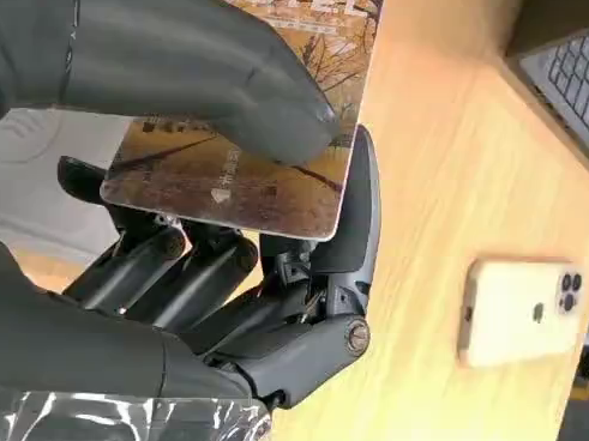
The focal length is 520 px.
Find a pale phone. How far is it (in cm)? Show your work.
Pixel: (521, 320)
Edge pixels: (521, 360), (523, 260)
Apparent size = √((523 - 521)² + (360 - 260)²) = 100 px
Physical size ≈ 8.1 cm
Distance from the camera = focal length × physical size / apparent size = 520 × 8.1 / 100 = 42.1 cm
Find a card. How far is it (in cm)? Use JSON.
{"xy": [181, 175], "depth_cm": 12.2}
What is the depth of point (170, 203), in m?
0.120
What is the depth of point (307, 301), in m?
0.128
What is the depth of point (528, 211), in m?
0.416
